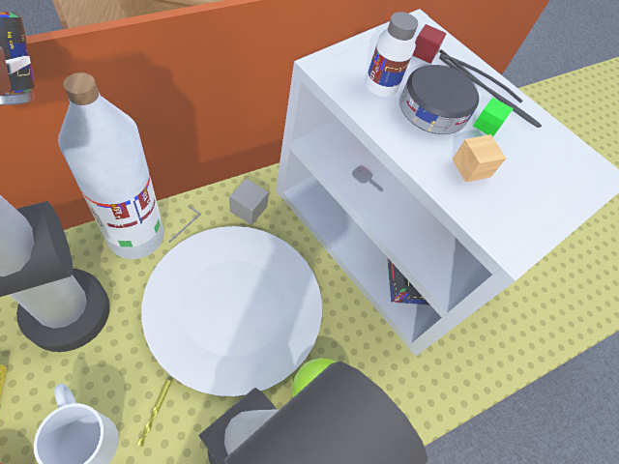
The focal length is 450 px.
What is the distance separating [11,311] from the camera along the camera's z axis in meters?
0.63

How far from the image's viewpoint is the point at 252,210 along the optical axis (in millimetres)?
718

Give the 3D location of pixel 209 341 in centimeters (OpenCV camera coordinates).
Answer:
(-14.4, 15.8, 64.5)

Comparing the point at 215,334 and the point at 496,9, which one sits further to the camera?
the point at 496,9

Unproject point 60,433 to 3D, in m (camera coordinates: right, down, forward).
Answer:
(-0.308, 0.249, 0.548)

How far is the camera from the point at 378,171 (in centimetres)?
66.2

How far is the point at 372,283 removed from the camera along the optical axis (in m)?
0.71

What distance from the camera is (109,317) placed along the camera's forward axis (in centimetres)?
64.5

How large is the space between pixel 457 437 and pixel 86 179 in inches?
55.72

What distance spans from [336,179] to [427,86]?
0.18m

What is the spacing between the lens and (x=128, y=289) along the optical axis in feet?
2.20

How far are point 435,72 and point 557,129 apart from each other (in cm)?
17.1

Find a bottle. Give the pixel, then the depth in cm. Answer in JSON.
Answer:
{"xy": [392, 55], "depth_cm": 50.3}

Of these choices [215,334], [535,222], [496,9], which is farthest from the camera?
[496,9]

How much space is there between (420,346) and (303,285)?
0.19m

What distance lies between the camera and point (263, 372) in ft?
2.06

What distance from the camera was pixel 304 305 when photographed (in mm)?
686

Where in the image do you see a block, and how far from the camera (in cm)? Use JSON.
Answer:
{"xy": [492, 117], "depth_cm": 52.5}
